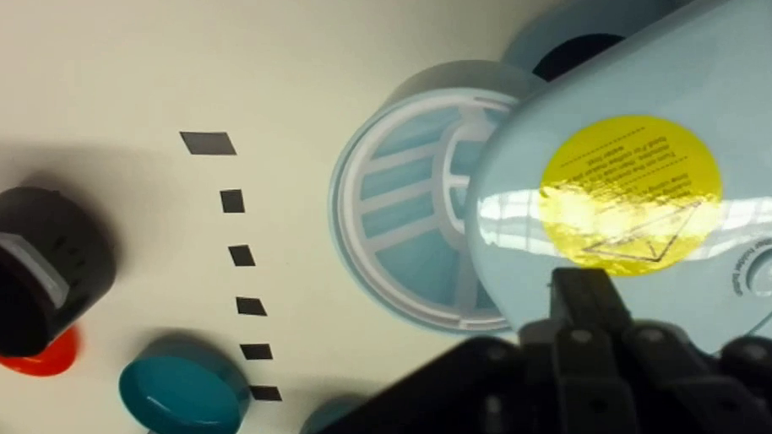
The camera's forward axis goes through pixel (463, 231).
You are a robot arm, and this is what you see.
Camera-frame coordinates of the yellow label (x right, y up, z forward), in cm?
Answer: (6.2, 1.3, 22.3)
